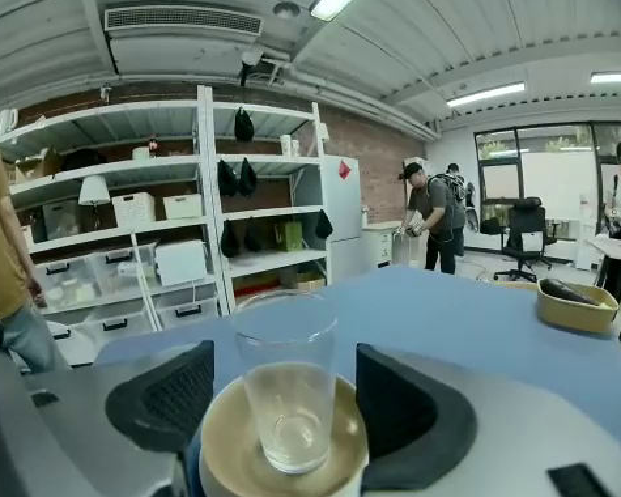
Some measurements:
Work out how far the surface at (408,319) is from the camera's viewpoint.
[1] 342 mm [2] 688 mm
[1] 342 mm

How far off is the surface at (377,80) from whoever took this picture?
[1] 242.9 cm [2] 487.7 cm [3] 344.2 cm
[1] 242.9 cm

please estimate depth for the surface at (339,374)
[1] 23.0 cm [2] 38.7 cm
[1] 23.0 cm

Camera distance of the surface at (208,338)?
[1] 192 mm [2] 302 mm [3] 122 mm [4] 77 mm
[2] 302 mm

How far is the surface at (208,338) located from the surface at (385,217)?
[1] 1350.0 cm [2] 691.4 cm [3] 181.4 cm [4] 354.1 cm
[4] 354.1 cm

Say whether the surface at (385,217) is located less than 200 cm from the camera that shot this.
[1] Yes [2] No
[2] No

